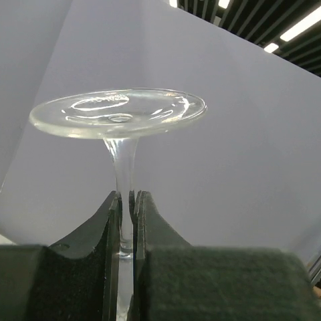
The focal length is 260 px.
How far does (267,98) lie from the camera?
726mm

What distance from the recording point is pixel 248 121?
2.449 feet

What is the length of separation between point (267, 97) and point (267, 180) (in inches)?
9.18

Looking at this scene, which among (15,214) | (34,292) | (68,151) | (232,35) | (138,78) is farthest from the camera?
(15,214)

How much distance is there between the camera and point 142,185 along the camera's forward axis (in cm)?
83.0

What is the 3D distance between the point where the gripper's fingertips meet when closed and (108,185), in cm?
74.7

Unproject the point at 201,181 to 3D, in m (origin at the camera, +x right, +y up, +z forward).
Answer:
(0.121, -0.064, 0.800)

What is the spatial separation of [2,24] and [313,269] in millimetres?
1068

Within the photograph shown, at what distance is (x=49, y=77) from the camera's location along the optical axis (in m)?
0.805

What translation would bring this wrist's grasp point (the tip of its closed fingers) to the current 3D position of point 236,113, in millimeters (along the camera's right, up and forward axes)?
(227, 151, 597)

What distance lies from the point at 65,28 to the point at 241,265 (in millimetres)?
893

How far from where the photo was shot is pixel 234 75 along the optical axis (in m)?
0.725

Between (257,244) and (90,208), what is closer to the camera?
(257,244)

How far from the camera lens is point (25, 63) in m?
0.715

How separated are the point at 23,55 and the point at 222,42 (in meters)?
0.542

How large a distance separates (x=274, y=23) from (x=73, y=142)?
3.013 metres

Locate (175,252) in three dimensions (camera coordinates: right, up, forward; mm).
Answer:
(2, -12, 33)

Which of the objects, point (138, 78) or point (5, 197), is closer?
point (138, 78)

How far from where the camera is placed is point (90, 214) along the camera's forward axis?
2.959 ft

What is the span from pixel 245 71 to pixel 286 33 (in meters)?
2.849

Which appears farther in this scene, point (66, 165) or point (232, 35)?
point (66, 165)

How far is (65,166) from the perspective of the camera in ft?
2.893

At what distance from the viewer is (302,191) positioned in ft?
2.520

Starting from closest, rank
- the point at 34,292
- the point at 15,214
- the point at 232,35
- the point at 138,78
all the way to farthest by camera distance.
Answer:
the point at 34,292, the point at 232,35, the point at 138,78, the point at 15,214

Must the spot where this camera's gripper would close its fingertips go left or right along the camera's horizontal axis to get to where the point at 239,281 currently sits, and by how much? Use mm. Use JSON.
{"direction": "right", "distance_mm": 27}

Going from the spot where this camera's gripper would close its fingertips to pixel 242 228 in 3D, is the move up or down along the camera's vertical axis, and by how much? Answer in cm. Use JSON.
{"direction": "down", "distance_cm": 18.7}

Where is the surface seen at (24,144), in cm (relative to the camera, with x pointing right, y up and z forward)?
(-47.5, 5.7, 88.3)
